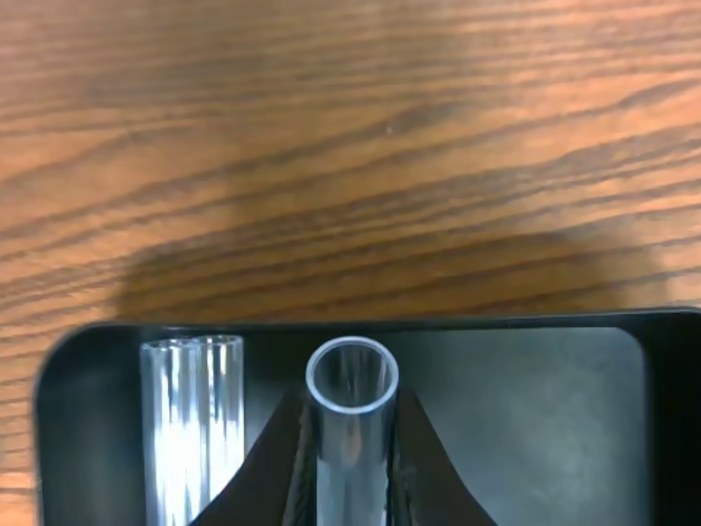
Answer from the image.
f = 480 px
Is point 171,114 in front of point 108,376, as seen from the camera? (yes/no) no
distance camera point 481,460 around 0.156 meters
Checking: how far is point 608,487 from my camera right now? around 0.151 meters
